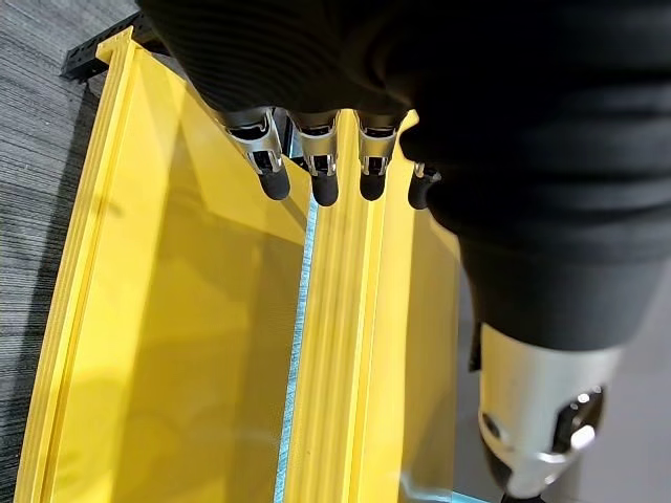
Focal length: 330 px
How far do you reckon point 210,27 is from point 67,480, in inches?

17.8 in.

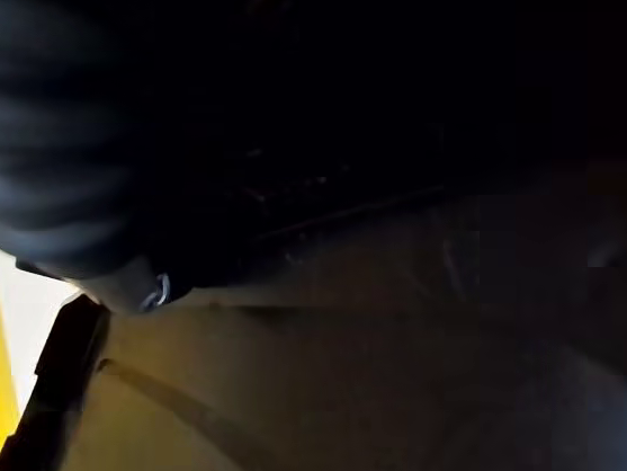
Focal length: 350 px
How far do you reckon point 518,309 is from point 59,11, in inches?

3.5 in.

